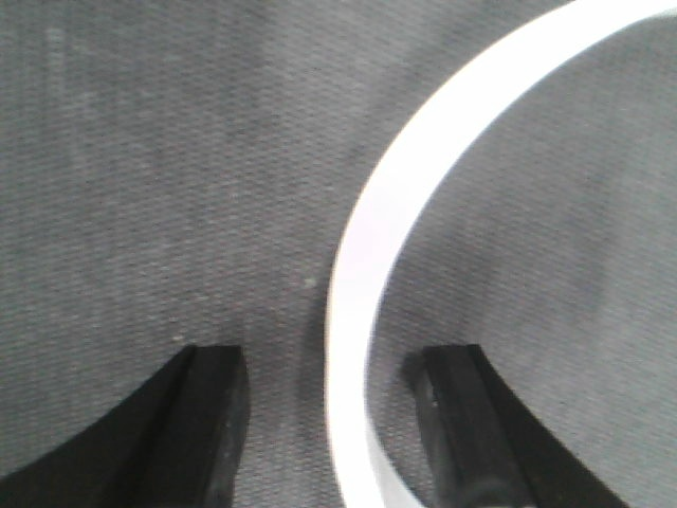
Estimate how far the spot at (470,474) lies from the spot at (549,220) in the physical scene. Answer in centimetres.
6.0 cm
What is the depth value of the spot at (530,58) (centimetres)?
9.0 cm
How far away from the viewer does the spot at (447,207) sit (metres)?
0.113 m
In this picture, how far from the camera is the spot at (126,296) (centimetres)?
11.2 cm
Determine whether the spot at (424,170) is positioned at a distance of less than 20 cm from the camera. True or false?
true
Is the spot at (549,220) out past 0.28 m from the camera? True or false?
false
